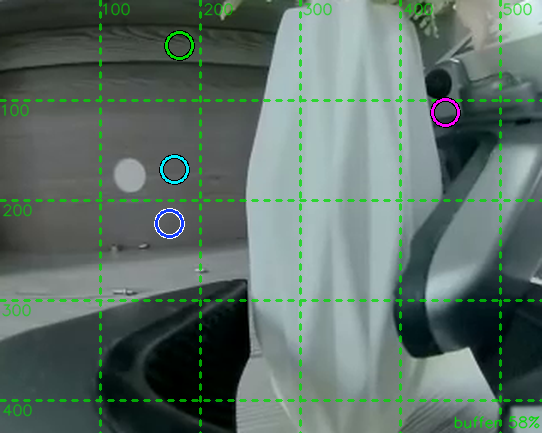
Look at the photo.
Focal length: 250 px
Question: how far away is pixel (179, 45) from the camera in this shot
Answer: 11.9 inches

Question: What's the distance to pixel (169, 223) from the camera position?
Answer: 15.1 inches

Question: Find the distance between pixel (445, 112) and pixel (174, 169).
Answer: 13.5 inches

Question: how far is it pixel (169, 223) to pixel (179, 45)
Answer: 9.4 inches

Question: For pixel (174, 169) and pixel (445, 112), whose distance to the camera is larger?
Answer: Pixel (174, 169)

